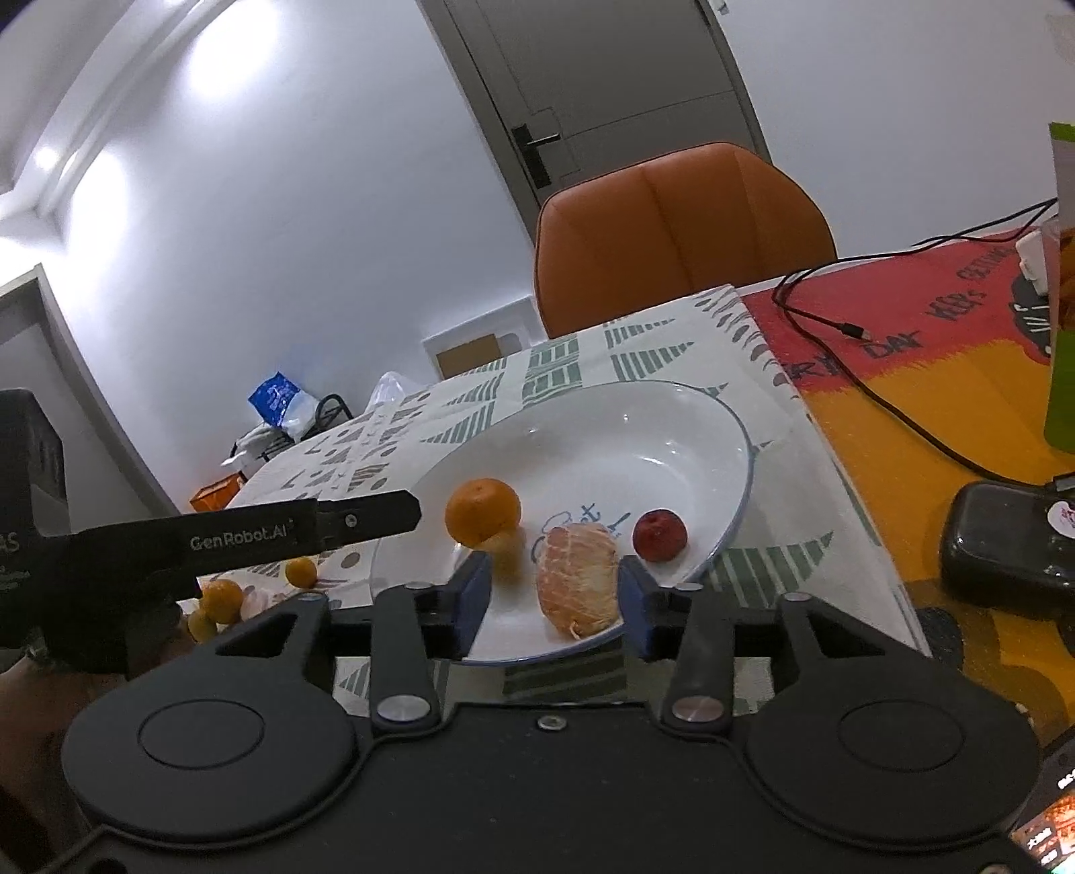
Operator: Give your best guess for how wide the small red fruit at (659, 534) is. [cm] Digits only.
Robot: 2.5
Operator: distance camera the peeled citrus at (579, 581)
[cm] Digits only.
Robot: 20.6
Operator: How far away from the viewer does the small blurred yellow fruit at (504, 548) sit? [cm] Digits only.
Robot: 27.3
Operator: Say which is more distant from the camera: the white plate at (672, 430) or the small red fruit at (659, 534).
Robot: white plate
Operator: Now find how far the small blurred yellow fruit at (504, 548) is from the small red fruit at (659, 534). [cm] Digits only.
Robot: 9.6
